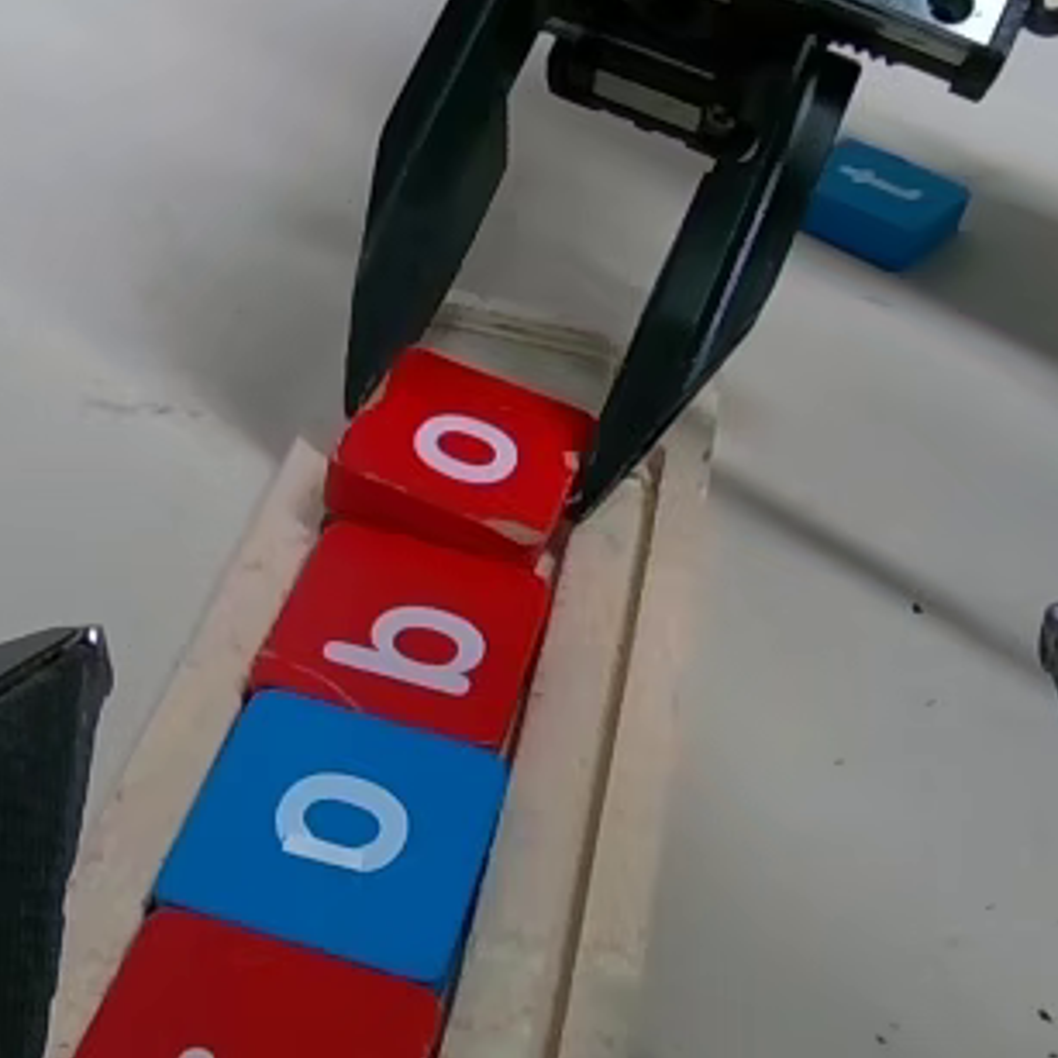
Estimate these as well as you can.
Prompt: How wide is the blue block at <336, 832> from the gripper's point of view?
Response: Approximately 0.03 m

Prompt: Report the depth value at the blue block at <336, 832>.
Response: Approximately 0.15 m

